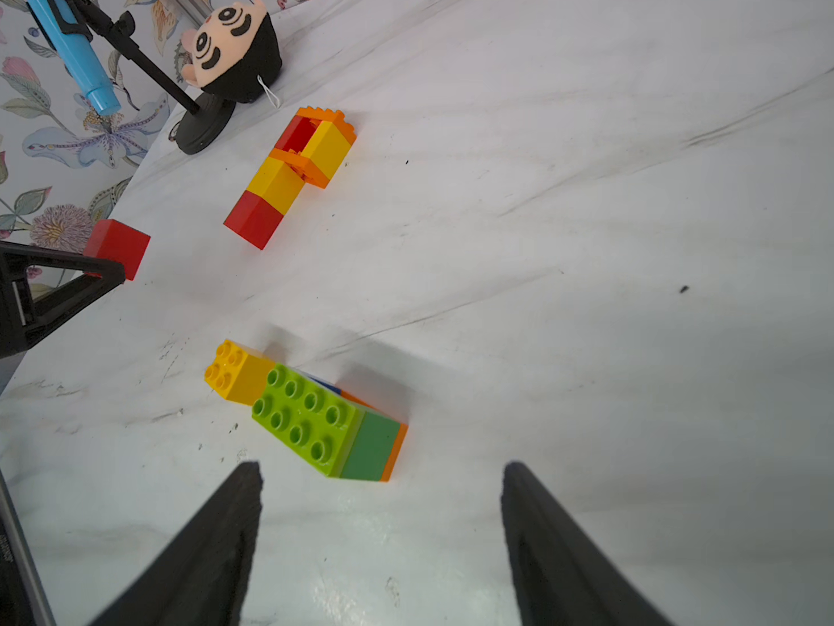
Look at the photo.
the green brick near (314, 421) distance (gripper tips): 10.4 centimeters.
the yellow brick near (276, 184) separation from fingertips: 31.1 centimeters.
